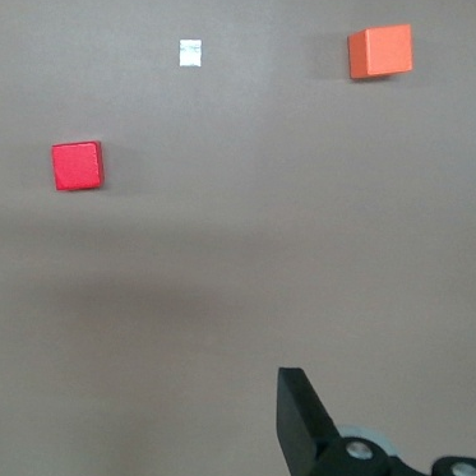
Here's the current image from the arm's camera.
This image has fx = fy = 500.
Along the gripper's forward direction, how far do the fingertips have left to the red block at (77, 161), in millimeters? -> 379
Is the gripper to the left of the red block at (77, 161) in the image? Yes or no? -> No.
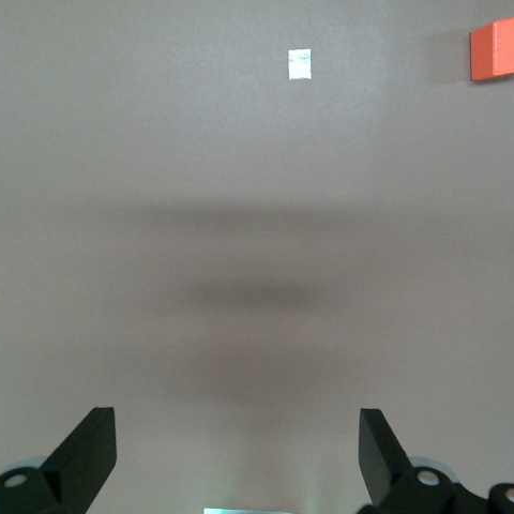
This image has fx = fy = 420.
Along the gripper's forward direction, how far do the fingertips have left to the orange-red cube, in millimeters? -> 261
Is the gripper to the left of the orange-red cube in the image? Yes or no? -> Yes.
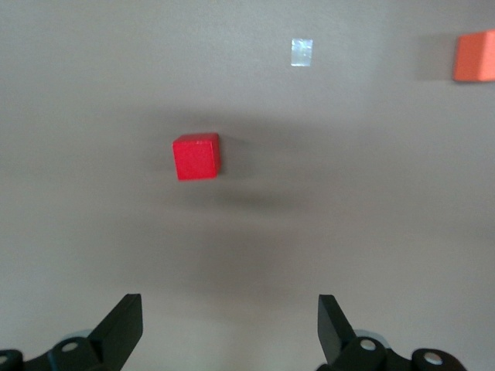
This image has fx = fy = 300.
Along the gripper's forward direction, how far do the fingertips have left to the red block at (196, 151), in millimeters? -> 205
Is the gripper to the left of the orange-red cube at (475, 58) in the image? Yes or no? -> Yes.
